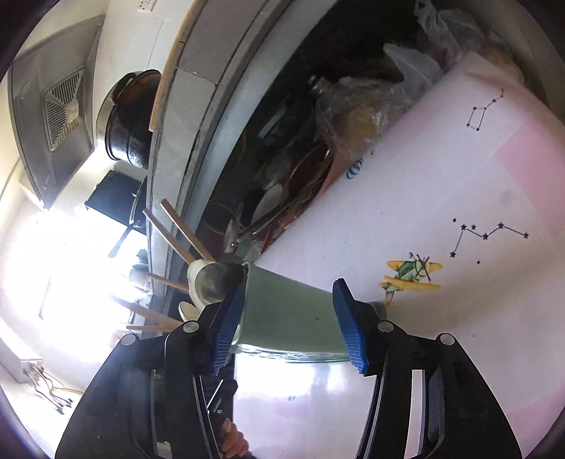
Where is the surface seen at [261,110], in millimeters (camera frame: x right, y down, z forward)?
(-87, -393, 618)

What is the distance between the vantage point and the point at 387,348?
0.063 meters

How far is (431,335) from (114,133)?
0.650 meters

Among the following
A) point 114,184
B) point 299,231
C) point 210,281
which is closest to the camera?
point 210,281

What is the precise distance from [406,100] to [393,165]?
0.129 metres

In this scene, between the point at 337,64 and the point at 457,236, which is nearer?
the point at 457,236

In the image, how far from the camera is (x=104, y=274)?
4.142ft

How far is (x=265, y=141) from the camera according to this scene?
659mm

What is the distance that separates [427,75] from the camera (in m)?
0.213

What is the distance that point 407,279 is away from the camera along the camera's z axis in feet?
0.546

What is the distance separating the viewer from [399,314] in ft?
0.519

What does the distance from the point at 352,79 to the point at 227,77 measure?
231 millimetres

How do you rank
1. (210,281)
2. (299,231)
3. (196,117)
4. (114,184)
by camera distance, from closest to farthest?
(210,281)
(196,117)
(299,231)
(114,184)

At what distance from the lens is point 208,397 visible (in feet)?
0.474

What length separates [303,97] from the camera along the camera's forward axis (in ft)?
1.958

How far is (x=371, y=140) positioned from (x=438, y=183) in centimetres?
16.4

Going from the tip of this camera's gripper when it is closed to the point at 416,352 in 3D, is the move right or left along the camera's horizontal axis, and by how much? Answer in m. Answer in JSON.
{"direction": "right", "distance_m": 0.047}

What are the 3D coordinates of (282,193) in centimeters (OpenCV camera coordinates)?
(-2.0, -12.1, 67.5)

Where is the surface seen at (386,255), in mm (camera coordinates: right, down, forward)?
(97, 23, 198)

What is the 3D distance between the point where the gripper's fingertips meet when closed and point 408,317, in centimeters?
10.5

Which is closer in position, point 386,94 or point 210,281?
point 210,281

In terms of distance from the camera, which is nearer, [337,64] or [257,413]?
[257,413]

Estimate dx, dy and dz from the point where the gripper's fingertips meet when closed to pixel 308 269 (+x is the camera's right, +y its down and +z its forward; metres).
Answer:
(0.027, 0.017, 0.182)

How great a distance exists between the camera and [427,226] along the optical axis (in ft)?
0.545

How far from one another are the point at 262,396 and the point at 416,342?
30.0cm

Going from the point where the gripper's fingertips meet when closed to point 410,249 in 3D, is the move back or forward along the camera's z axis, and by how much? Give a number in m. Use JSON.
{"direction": "forward", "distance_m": 0.046}

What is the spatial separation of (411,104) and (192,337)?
0.351 metres
